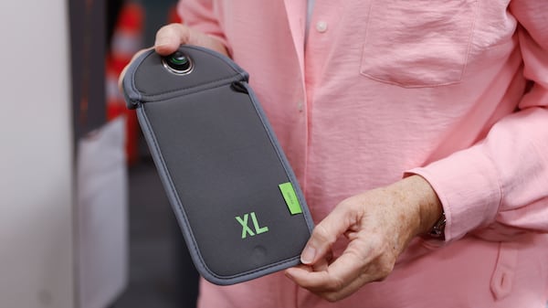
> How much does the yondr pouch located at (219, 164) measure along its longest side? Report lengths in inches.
8.5 inches, roughly.
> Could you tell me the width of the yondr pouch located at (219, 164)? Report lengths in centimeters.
About 10.3 centimeters.
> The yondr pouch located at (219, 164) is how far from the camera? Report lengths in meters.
The camera is 0.946 meters from the yondr pouch located at (219, 164).
